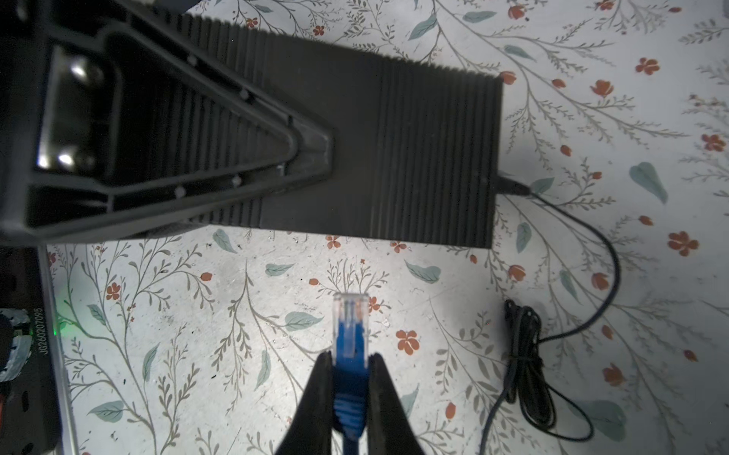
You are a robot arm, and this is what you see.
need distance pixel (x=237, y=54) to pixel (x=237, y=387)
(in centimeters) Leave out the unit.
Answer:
21.5
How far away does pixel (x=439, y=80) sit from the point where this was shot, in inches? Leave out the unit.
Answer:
3.9
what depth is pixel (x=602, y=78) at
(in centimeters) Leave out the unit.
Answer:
21.8
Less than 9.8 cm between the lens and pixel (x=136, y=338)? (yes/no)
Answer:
no
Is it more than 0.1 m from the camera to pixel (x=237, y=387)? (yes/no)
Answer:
yes
